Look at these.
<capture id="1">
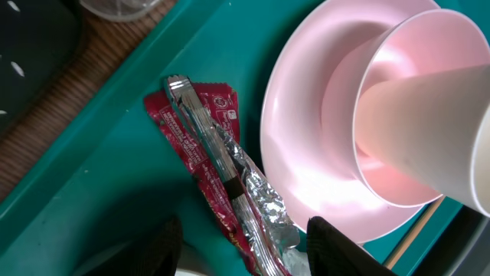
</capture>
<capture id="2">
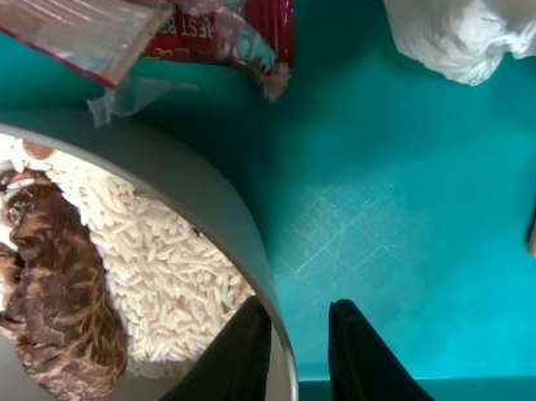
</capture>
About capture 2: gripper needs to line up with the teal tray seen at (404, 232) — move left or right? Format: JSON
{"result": "right"}
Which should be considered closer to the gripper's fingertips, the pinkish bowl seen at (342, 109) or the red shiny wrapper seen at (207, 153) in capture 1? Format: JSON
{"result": "red shiny wrapper"}
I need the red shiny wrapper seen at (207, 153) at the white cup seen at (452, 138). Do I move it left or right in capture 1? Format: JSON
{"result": "right"}
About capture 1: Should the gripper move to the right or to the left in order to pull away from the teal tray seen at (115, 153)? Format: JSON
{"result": "right"}
